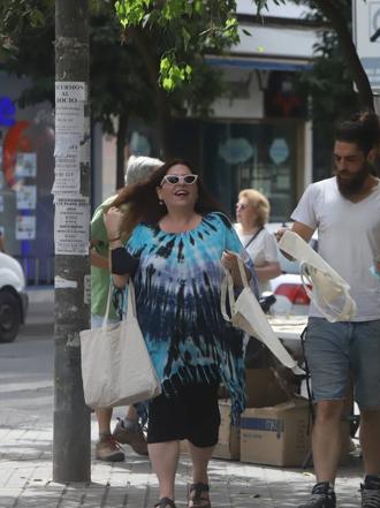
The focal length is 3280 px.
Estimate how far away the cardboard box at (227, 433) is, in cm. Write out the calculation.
Endpoints: (228, 400), (221, 459)
Physical span ≈ 36.6 cm
Span in the image = √((228 − 221)² + (459 − 400)²) = 59 px
Depth = focal length × physical span / span in the image = 3280 × 36.6 / 59 = 2034.7 cm
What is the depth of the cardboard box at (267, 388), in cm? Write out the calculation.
Endpoints: (246, 395), (289, 395)
Physical span ≈ 26.5 cm
Span in the image = 289 − 246 = 43 px
Depth = focal length × physical span / span in the image = 3280 × 26.5 / 43 = 2021.4 cm
